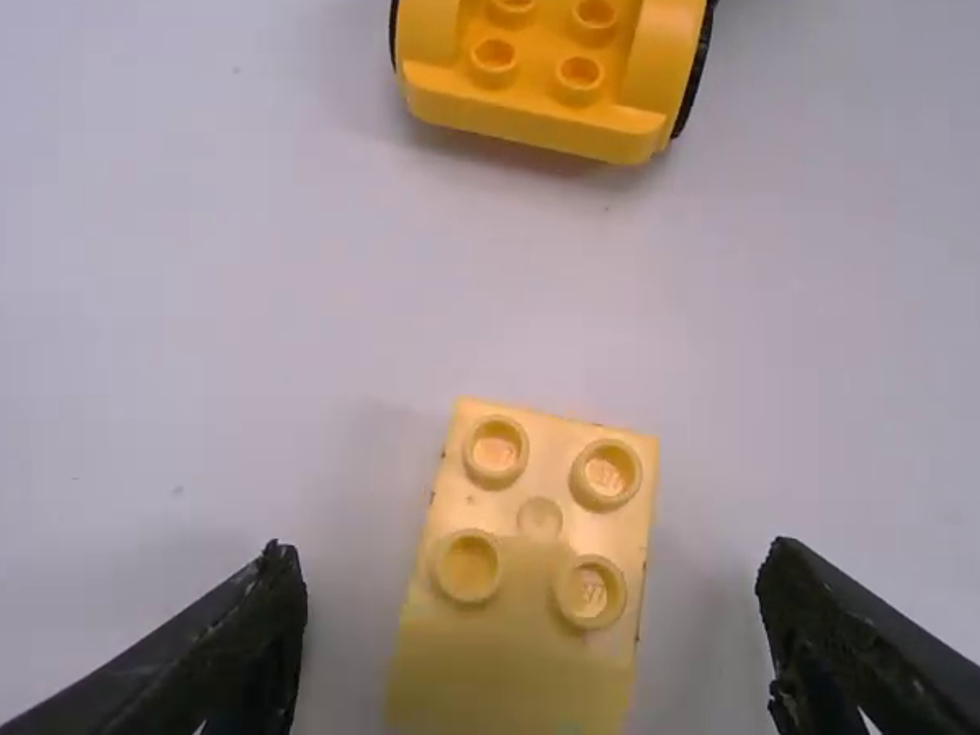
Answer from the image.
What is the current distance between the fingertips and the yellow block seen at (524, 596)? The fingertips are 0.010 m from the yellow block seen at (524, 596).
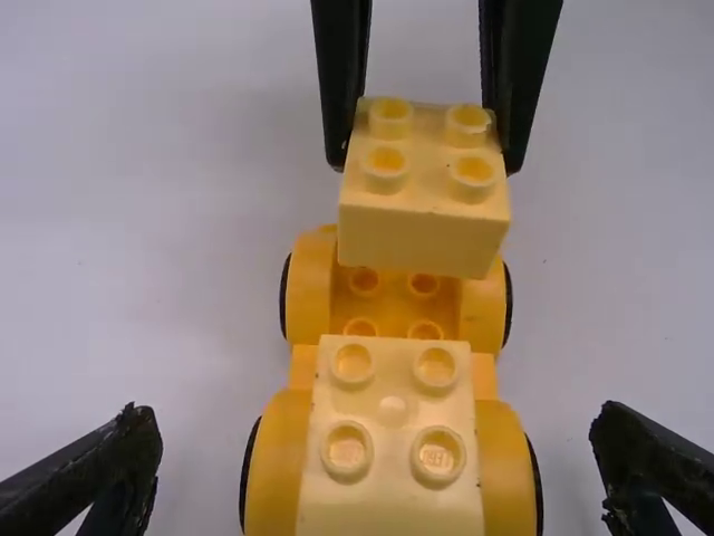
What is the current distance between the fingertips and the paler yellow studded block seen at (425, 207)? The fingertips are 0.050 m from the paler yellow studded block seen at (425, 207).
